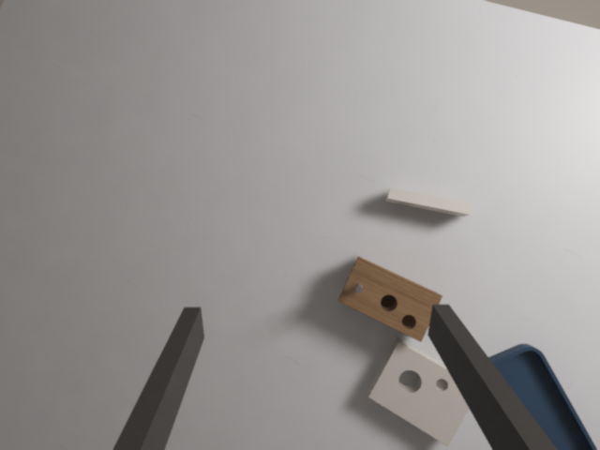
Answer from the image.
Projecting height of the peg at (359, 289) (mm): 25
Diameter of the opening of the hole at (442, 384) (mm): 11
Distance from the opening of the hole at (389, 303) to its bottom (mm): 20
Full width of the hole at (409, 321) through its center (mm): 13
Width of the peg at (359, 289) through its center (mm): 6
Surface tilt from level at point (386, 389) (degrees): 0
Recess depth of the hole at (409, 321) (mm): 10
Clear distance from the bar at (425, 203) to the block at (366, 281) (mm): 62
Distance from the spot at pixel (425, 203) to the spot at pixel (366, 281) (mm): 91
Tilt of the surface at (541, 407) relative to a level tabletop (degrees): 0
